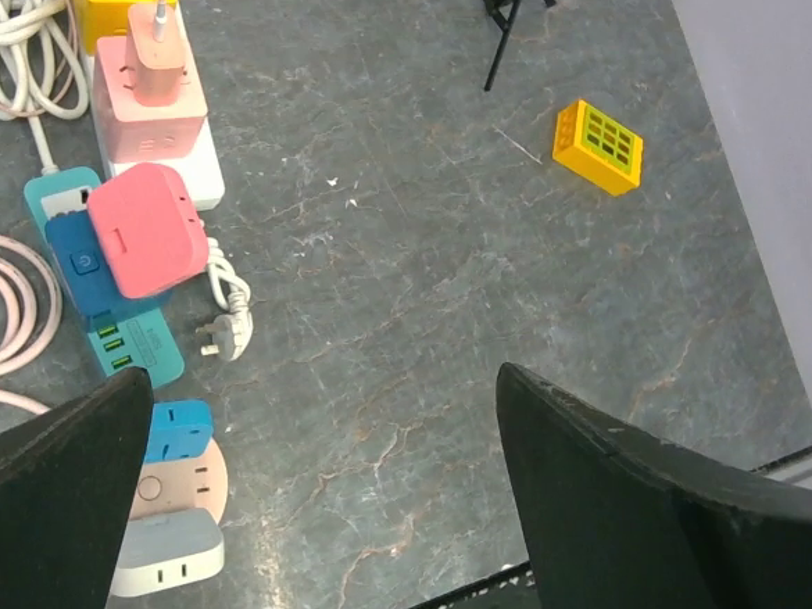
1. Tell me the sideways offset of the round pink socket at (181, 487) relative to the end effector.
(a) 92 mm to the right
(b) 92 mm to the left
b
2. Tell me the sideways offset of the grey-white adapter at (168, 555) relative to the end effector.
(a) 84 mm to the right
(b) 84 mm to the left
b
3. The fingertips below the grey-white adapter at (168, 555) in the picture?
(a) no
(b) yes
a
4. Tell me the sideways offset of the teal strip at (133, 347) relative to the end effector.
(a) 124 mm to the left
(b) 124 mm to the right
a
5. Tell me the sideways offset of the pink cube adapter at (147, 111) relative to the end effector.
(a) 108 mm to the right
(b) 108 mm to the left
b
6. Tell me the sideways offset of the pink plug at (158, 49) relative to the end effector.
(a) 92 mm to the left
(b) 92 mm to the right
a
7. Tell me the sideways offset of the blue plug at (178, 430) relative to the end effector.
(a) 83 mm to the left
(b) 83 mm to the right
a
